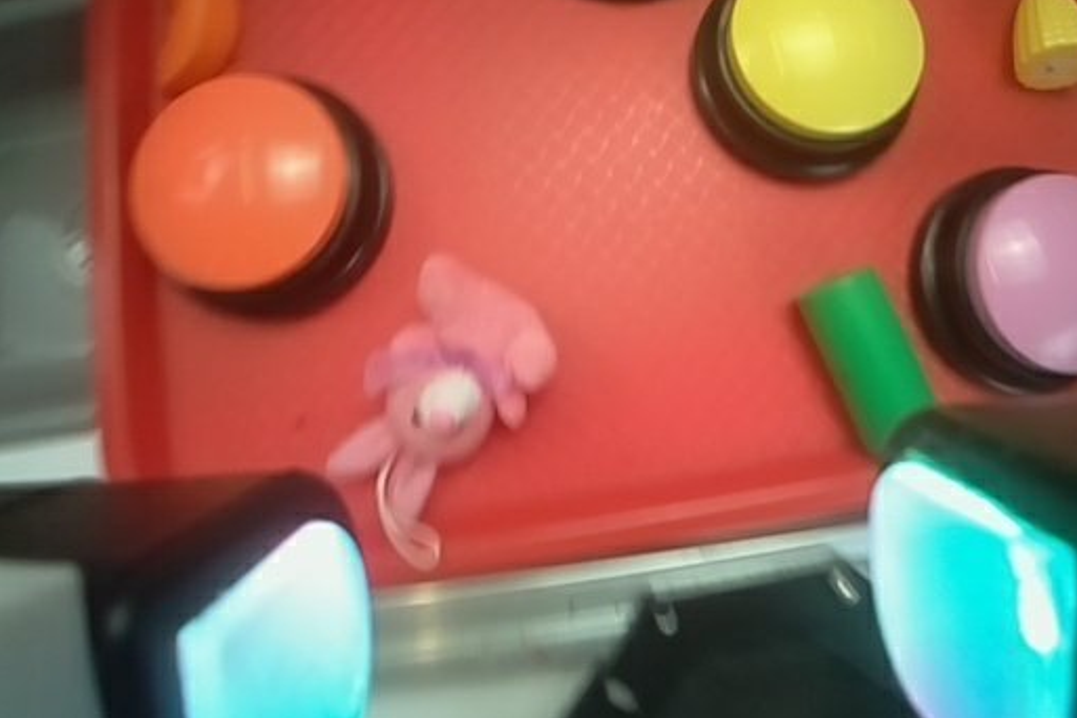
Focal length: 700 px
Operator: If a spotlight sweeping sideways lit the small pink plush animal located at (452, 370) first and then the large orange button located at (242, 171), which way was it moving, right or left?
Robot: Left
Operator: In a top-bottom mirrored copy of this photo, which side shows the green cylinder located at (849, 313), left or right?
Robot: Right
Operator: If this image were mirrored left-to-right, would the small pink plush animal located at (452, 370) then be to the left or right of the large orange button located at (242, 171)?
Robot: Left
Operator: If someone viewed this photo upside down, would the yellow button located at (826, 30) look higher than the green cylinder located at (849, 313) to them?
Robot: No
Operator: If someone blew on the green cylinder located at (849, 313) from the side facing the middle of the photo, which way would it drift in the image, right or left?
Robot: Right
